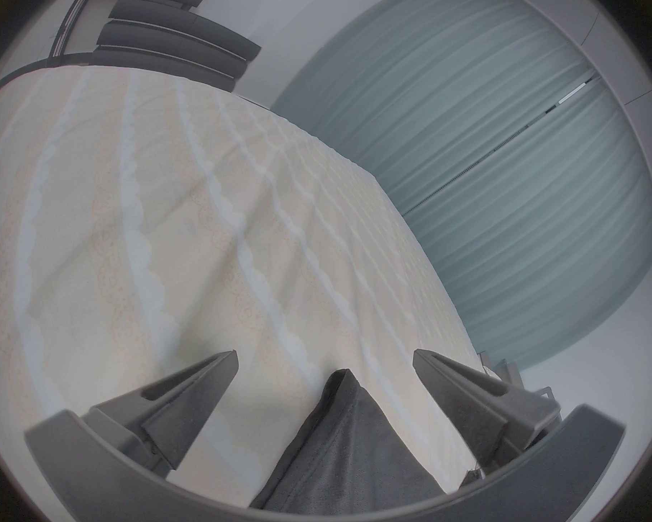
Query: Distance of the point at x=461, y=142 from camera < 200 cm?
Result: Yes.
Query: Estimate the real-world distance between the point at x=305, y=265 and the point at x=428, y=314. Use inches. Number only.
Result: 15.0
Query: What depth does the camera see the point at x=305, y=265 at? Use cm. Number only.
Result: 18.7
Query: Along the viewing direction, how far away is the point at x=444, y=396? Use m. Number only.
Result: 0.060
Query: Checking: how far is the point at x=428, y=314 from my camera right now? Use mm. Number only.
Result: 418
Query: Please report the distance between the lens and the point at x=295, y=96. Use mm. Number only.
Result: 1385
